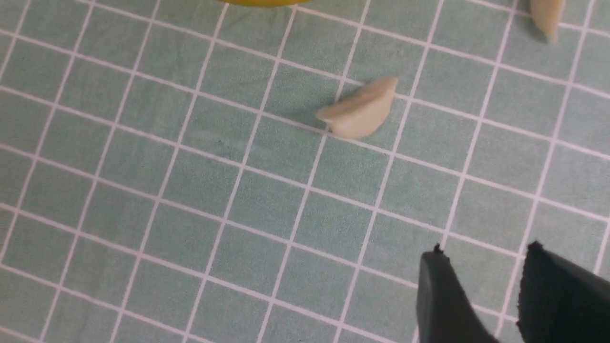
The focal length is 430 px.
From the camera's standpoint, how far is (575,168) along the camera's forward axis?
28.5 centimetres

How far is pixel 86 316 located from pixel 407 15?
30.8cm

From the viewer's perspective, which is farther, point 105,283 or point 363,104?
point 105,283

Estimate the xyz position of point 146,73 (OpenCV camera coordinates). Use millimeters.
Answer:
(-122, -77, 315)

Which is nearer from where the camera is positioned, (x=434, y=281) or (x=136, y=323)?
(x=434, y=281)

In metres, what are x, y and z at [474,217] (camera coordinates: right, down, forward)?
(0.106, 0.025, 0.288)

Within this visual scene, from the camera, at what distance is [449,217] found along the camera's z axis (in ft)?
0.948

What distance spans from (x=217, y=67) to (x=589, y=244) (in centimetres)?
27.8

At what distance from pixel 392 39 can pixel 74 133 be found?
0.239 metres

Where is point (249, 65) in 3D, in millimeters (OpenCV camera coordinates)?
(-46, -82, 310)

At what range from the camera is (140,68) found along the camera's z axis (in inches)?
12.45

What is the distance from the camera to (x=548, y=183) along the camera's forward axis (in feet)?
0.937

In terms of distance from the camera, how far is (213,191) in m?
0.304

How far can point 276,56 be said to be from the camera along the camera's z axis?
12.17 inches

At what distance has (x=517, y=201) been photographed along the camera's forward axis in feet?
0.939

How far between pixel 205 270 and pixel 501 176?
211 millimetres

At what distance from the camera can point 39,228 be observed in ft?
1.025

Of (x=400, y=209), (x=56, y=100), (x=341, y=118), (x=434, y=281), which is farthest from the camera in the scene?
(x=56, y=100)

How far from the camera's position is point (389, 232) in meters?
0.292

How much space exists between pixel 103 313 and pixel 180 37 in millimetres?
203

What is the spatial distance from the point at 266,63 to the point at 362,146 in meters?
0.091

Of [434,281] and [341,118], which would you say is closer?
[434,281]

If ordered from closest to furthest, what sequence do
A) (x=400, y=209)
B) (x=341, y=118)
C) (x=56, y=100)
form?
(x=341, y=118)
(x=400, y=209)
(x=56, y=100)
